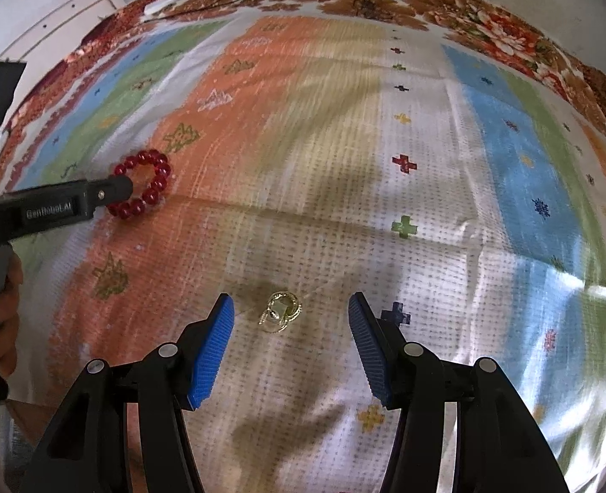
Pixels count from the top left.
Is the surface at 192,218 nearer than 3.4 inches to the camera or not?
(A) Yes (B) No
(B)
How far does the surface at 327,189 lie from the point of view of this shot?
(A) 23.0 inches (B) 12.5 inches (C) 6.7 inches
(C)
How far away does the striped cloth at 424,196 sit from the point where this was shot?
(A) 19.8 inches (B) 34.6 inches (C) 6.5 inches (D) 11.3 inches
(C)
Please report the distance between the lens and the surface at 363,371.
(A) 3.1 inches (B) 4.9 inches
(B)
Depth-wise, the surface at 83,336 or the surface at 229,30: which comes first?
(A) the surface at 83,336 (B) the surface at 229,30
(A)
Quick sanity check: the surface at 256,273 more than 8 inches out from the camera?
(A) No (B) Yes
(A)
